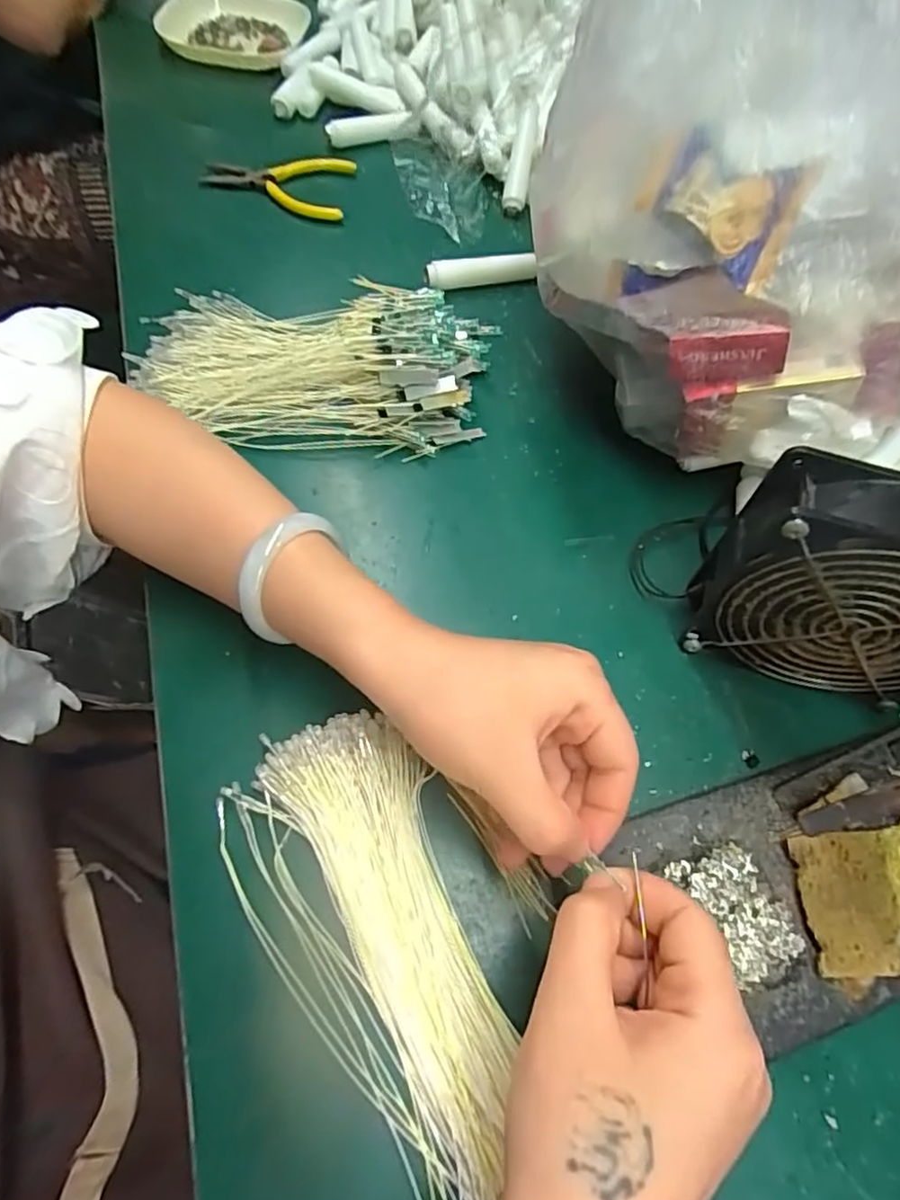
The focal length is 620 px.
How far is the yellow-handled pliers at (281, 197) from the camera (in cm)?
52.5
